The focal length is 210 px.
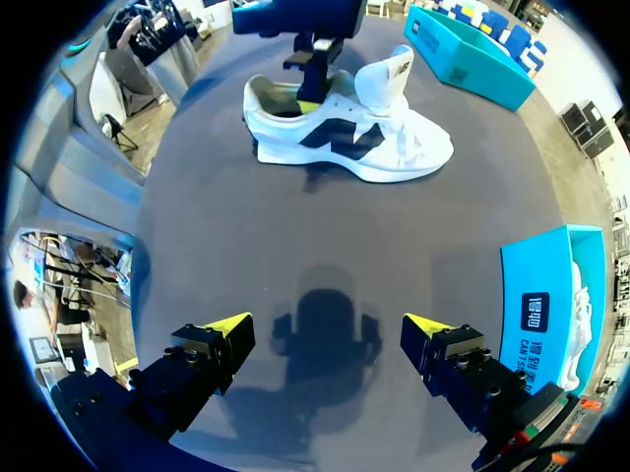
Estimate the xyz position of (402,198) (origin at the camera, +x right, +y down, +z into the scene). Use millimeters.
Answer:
(102, -61, 270)

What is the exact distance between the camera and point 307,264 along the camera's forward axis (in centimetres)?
25.2

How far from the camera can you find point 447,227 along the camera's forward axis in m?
0.261

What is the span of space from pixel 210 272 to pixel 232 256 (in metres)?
0.043

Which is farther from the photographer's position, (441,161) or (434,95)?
(434,95)

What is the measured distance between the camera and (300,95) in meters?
0.175

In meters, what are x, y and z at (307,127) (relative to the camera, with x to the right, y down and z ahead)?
(-0.023, -0.128, 0.206)

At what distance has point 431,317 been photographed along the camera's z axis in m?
0.237

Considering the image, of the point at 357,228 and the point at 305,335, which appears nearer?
the point at 305,335

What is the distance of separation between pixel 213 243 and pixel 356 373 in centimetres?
25.8

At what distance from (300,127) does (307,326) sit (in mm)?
234

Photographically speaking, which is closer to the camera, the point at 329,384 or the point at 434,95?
the point at 329,384

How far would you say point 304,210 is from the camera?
0.266 metres

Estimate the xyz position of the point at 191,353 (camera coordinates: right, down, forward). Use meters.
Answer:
(-0.055, 0.045, 0.061)

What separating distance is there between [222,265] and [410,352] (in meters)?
0.244

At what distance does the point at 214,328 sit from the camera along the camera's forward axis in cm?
8.1

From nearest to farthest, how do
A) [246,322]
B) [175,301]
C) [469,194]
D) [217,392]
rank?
[217,392], [246,322], [175,301], [469,194]

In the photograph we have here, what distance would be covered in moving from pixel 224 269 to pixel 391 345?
237 mm

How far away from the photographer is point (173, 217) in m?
0.265

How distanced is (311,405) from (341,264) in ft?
0.654

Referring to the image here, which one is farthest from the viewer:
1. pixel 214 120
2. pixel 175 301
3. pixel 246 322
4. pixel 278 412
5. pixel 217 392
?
pixel 214 120

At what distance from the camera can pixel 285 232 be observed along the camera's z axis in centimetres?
26.0

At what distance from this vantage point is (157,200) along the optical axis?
272mm
